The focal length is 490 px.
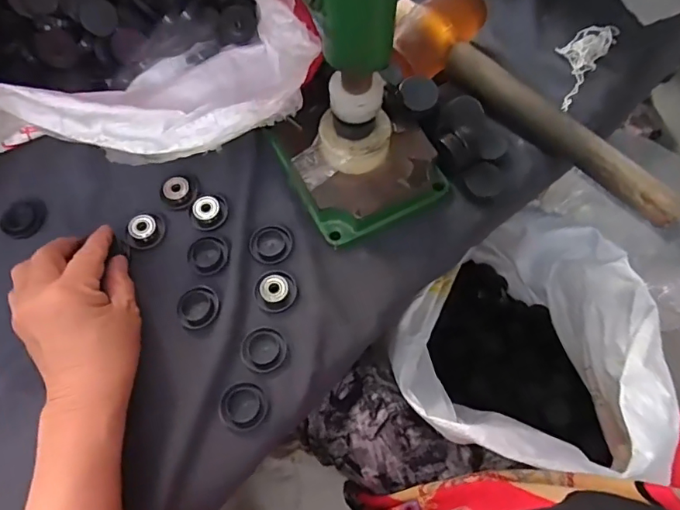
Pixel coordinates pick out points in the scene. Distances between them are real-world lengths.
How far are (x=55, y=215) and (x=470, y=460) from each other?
0.412m

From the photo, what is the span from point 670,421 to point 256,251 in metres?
0.369

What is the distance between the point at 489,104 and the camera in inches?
17.77

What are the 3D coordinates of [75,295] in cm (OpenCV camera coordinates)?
(-17.2, 2.6, 32.1)

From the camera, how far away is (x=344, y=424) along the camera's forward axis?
0.422 metres

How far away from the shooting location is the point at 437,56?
444 millimetres

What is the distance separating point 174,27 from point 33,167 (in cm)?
18.0

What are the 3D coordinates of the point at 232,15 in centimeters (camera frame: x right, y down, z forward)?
(-10.0, -22.2, 45.9)

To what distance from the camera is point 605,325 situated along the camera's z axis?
1.677 feet

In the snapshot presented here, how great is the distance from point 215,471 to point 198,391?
5.6 centimetres

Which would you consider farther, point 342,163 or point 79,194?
point 79,194

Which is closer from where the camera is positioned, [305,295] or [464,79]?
[305,295]

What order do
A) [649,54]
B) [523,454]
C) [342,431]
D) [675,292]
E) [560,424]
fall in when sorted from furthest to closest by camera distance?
1. [675,292]
2. [560,424]
3. [649,54]
4. [342,431]
5. [523,454]

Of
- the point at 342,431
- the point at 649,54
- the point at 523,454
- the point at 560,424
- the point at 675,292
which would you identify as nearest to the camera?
the point at 523,454

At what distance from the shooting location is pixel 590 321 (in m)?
0.530

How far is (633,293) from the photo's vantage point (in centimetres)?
49.0

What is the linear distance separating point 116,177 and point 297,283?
0.188 meters

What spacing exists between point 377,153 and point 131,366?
239mm

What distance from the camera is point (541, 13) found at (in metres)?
0.505

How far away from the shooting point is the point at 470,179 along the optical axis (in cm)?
41.9

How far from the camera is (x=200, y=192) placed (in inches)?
16.81

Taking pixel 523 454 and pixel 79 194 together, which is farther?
pixel 79 194

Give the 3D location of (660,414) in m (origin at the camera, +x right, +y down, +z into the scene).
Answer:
(0.264, 0.132, 0.408)
